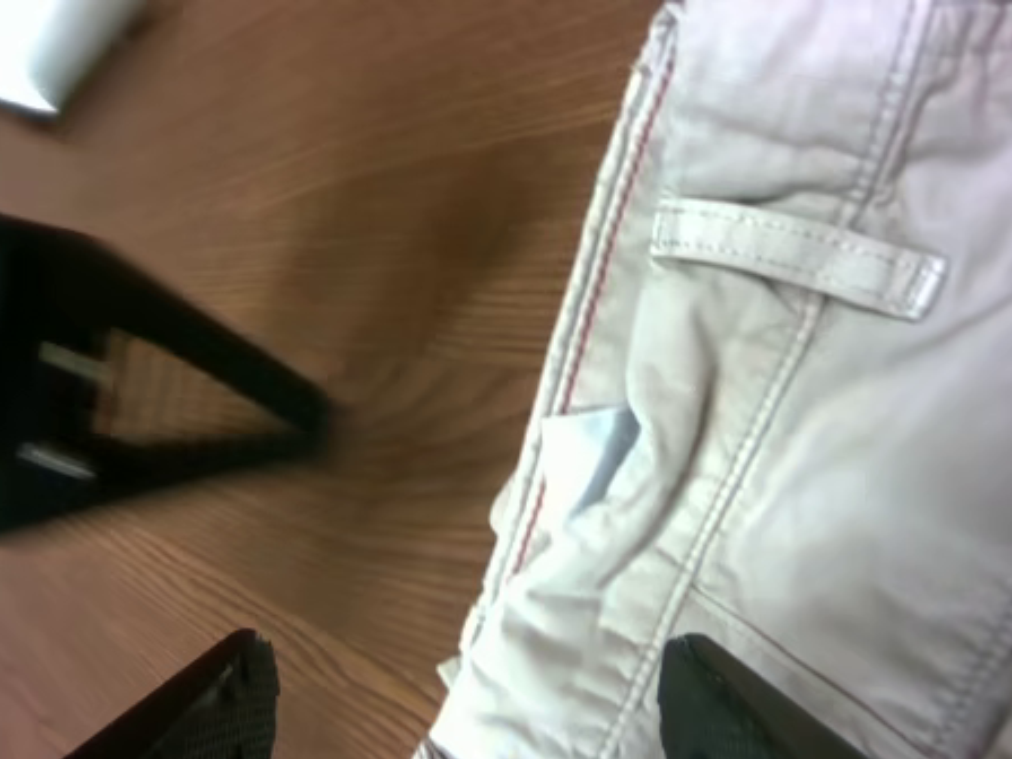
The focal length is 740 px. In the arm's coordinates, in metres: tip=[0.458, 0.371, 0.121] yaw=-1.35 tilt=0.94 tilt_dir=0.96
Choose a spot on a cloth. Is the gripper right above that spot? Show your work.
Cloth: at (875, 319)
Going straight down, the gripper lands at: (803, 619)
Gap right in the picture ≈ 0.024 m
Gap up in the picture ≈ 0.076 m
Picture right, in the arm's axes = (cos(yaw), sin(yaw)) = (cos(-1.35), sin(-1.35)) = (0.219, -0.976)
Picture up, in the arm's axes = (-sin(yaw), cos(yaw)) = (0.976, 0.219)
Move = gap right × picture right + gap up × picture up = 0.024 × (0.219, -0.976) + 0.076 × (0.976, 0.219) = (0.079, -0.007) m
New position = tip + move = (0.458, 0.371) + (0.079, -0.007) = (0.537, 0.364) m
Length of the move = √(0.079² + (-0.007)²) = 0.079 m
Lined up (within 0.02 m)? 0.079 ≥ 0.02, so no
